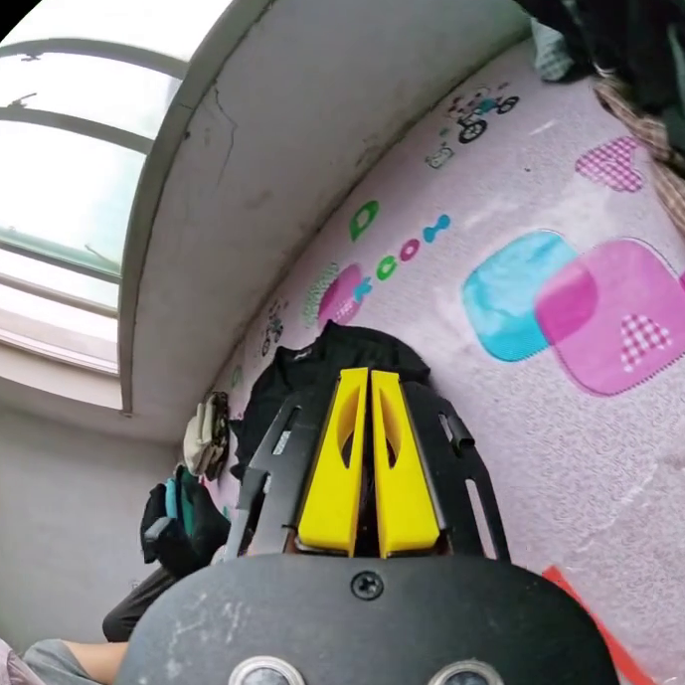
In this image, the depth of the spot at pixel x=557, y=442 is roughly 20.5 cm.
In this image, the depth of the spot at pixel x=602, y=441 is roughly 16.9 cm.
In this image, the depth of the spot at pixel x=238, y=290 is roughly 98.4 cm.
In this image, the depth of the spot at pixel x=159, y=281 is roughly 86.7 cm.
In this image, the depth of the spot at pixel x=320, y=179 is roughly 71.0 cm.
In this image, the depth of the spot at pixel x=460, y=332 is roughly 33.7 cm.
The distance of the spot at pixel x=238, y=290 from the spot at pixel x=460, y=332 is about 85.8 cm.
